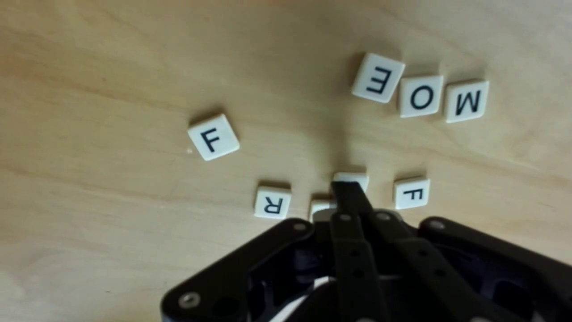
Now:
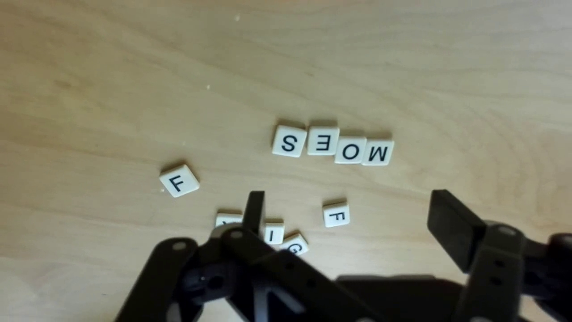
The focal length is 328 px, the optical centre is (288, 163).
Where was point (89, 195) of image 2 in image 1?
[92, 154]
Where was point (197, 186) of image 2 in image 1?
[236, 145]
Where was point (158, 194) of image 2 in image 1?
[184, 156]
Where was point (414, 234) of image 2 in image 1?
[502, 222]
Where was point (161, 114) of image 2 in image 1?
[195, 35]
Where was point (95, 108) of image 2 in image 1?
[103, 21]
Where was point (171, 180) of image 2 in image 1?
[204, 134]
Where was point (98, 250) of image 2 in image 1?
[101, 233]
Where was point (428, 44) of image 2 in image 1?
out of view
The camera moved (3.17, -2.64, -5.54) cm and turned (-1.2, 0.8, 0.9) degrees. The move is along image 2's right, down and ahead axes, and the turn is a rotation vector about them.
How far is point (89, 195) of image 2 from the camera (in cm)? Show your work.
In image 1: (92, 154)
Lens distortion: small
Corrected for the turn = (92, 154) rotated by (1.2, -0.8, -0.9) degrees = (85, 150)
Parallax in y = 150 − 195 = -45 px
Pixels from centre = 150 − 163 = -13 px
Depth = (focal length × move down − pixels from centre × move ahead) / parallax = (328 × (-2.64) − (-13) × (-5.54)) / (-45) = (-865.92 − 72.02) / (-45) = -937.94 / (-45) = 20.8 cm
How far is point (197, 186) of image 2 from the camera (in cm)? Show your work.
In image 1: (236, 145)
Lens distortion: small
Corrected for the turn = (236, 145) rotated by (1.2, -0.8, -0.9) degrees = (231, 139)
Parallax in y = 139 − 186 = -47 px
Pixels from centre = 139 − 163 = -24 px
Depth = (focal length × move down − pixels from centre × move ahead) / parallax = (328 × (-2.64) − (-24) × (-5.54)) / (-47) = (-865.92 − 132.96) / (-47) = -998.88 / (-47) = 21.3 cm
